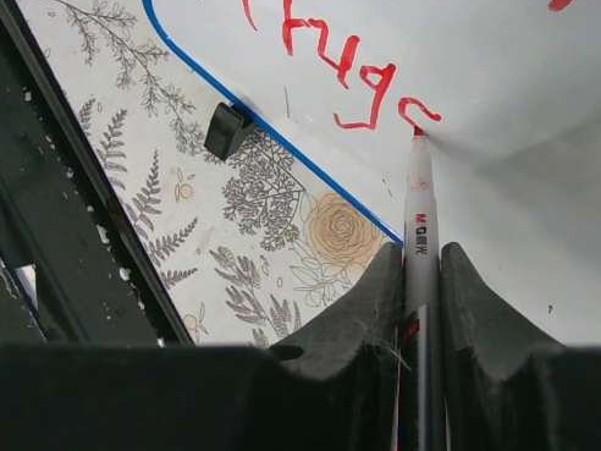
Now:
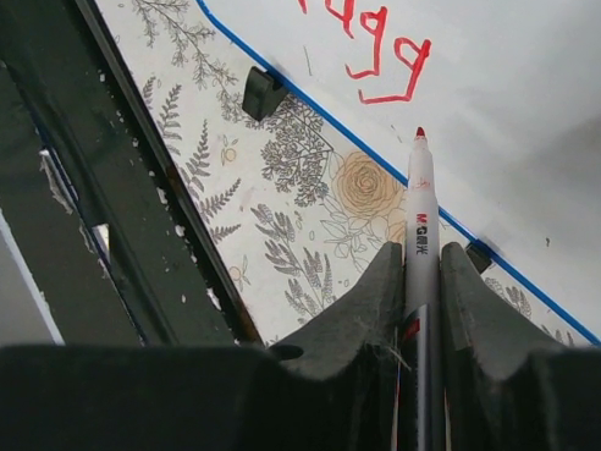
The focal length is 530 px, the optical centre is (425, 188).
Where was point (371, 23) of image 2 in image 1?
[374, 78]
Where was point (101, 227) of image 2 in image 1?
[27, 269]
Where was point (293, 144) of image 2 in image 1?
[260, 183]
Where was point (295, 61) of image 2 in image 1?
[269, 98]
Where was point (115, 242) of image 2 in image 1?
[44, 286]
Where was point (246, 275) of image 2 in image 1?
[203, 324]
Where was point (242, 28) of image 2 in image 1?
[207, 58]
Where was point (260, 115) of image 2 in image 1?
[226, 154]
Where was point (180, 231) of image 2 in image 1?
[124, 275]
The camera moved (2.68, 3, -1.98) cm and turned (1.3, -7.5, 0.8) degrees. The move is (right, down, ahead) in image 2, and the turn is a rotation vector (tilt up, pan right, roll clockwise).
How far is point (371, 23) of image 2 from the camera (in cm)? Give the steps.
Same point in image 1: (374, 78)
Lens distortion: small
Without the rotation = (374, 78) rotated by (-1.3, 7.5, -0.8) degrees = (442, 91)
Parallax in x = 442 - 371 = 71 px
Pixels from centre = 442 - 425 = 17 px
Depth = (focal length × move right - pixels from centre × move ahead) / parallax = (530 × 2.68 - 17 × (-1.98)) / 71 = (1420.4 - (-33.66)) / 71 = 1454.06 / 71 = 20.5 cm
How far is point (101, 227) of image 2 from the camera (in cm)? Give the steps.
Same point in image 1: (27, 269)
Lens distortion: small
Without the rotation = (27, 269) rotated by (-1.3, 7.5, -0.8) degrees = (126, 279)
Parallax in y = 279 - 227 = 52 px
Pixels from centre = 279 - 188 = 91 px
Depth = (focal length × move down - pixels from centre × move ahead) / parallax = (530 × 3 - 91 × (-1.98)) / 52 = (1590 - (-180.18)) / 52 = 1770.18 / 52 = 34.0 cm
